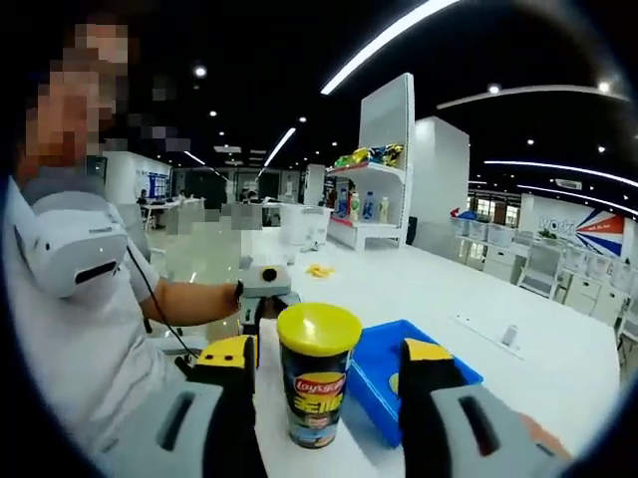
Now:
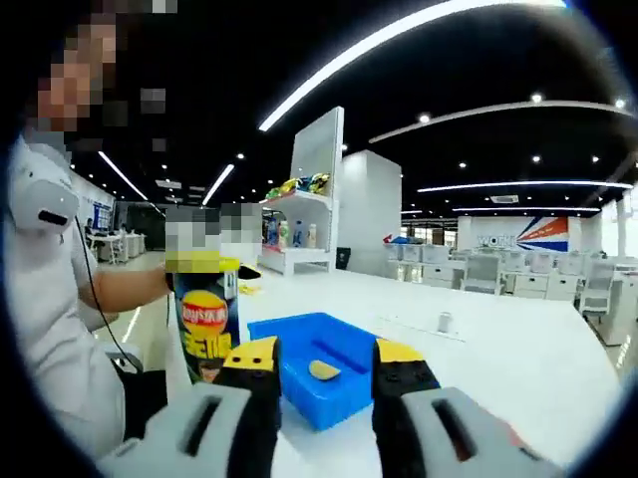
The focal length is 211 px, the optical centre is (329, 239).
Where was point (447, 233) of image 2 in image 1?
[509, 208]
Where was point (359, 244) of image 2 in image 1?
[426, 215]
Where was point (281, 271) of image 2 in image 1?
[352, 246]
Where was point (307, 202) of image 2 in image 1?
[380, 175]
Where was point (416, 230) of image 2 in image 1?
[479, 201]
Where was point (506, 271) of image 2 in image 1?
[565, 268]
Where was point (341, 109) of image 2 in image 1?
[410, 76]
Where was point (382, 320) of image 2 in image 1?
[453, 321]
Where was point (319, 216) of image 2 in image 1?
[392, 189]
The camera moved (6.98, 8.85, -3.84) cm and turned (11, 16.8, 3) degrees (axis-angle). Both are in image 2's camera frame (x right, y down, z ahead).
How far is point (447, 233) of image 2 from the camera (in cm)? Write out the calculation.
Same point in image 1: (509, 208)
Lens distortion: too large to triangulate
Depth ≈ 549.1 cm
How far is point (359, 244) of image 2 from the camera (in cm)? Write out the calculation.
Same point in image 1: (426, 215)
Lens distortion: too large to triangulate
Depth ≈ 310.0 cm
